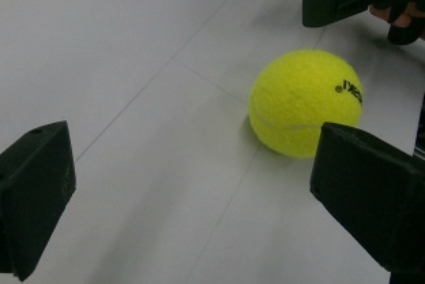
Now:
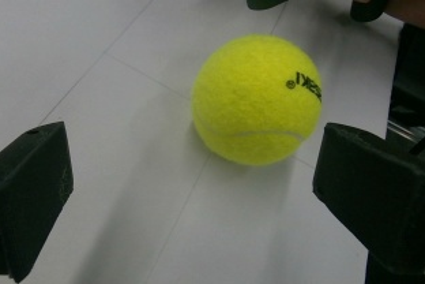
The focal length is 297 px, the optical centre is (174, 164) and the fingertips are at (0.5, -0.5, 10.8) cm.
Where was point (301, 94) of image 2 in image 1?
[347, 98]
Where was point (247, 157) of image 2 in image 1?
[296, 148]
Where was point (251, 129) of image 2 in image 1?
[303, 123]
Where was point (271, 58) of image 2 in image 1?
[323, 67]
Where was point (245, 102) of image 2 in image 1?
[300, 101]
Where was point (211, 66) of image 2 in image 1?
[271, 71]
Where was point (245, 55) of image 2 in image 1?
[302, 64]
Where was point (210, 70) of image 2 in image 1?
[270, 75]
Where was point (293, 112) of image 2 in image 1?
[339, 111]
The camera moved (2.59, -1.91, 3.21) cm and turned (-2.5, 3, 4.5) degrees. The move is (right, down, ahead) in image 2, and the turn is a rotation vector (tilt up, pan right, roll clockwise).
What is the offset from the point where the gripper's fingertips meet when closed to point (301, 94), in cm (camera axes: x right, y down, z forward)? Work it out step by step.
Match in image 1: (347, 98)
Lens distortion: small
Without the rotation = (347, 98) rotated by (2.5, -3, -4.5) degrees = (323, 74)
Shift in x = 323 - 301 = 22 px
Pixels from centre = 323 - 174 = 149 px
Depth = (focal length * move right - pixels from centre * move ahead) / shift = (297 * 2.59 - 149 * 3.21) / 22 = (769.23 - 478.29) / 22 = 290.94 / 22 = 13.2 cm
Right of the camera = (x - centre x) * depth / focal length = (301 - 174) * 13.2 / 297 = 5.6 cm
Down from the camera = (y - centre y) * depth / focal length = (94 - 164) * 13.2 / 297 = -3.1 cm
From the fingertips = (right, down, depth) - fingertips = (5.6, -3.1, 13.2) - (0.5, -0.5, 10.8) = (5.1, -2.6, 2.4) cm
Would closing now pinch that exact spot? no
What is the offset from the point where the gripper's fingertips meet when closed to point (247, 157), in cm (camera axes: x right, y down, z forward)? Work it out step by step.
Match in image 1: (296, 148)
Lens distortion: small
Without the rotation = (296, 148) rotated by (2.5, -3, -4.5) degrees = (277, 127)
Shift in x = 277 - 247 = 30 px
Pixels from centre = 277 - 174 = 103 px
Depth = (focal length * move right - pixels from centre * move ahead) / shift = (297 * 2.59 - 103 * 3.21) / 30 = (769.23 - 330.63) / 30 = 438.6 / 30 = 14.6 cm
Right of the camera = (x - centre x) * depth / focal length = (247 - 174) * 14.6 / 297 = 3.6 cm
Down from the camera = (y - centre y) * depth / focal length = (157 - 164) * 14.6 / 297 = -0.3 cm
From the fingertips = (right, down, depth) - fingertips = (3.6, -0.3, 14.6) - (0.5, -0.5, 10.8) = (3.1, 0.2, 3.8) cm
Would closing now pinch that exact spot? no
